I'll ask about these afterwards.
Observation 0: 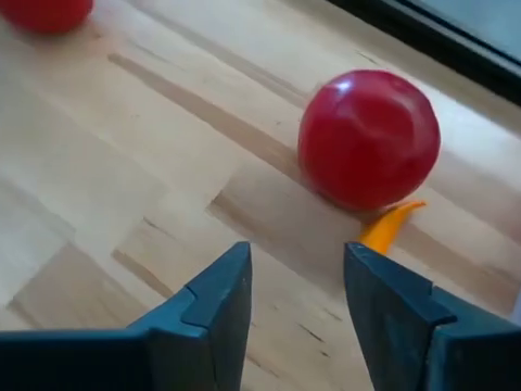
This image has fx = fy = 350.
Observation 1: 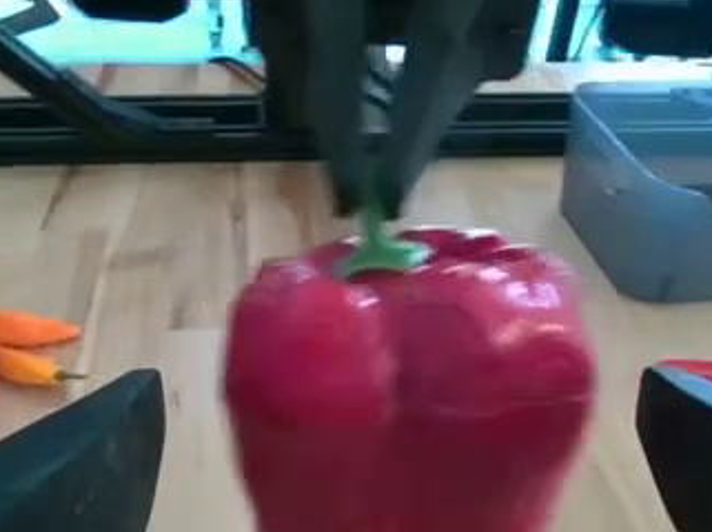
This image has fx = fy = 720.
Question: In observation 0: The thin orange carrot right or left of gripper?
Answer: right

